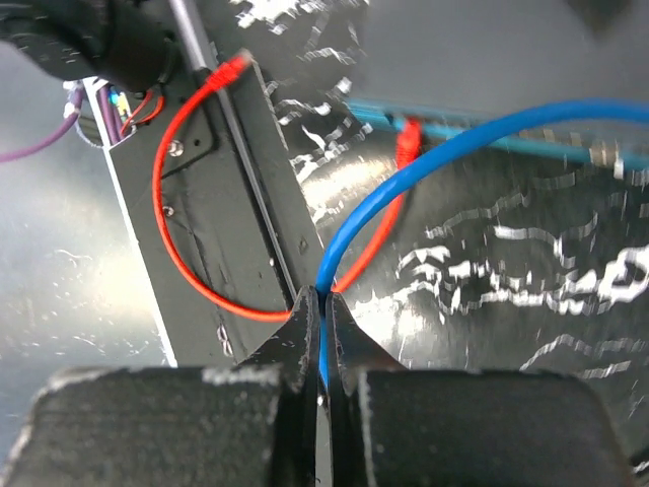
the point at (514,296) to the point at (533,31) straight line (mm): 156
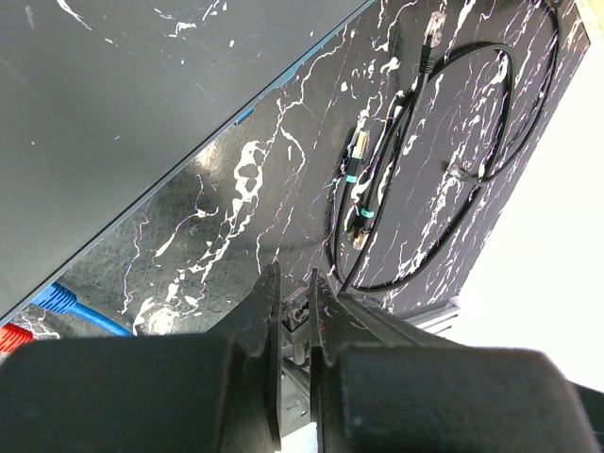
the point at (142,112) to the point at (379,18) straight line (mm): 199
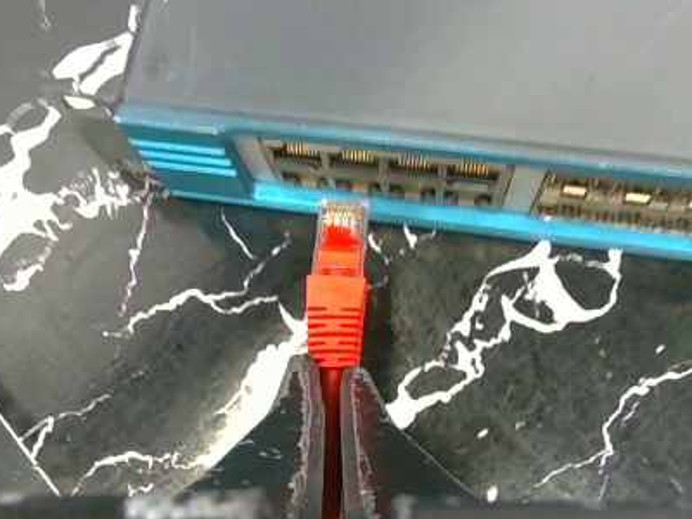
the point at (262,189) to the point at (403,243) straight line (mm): 41
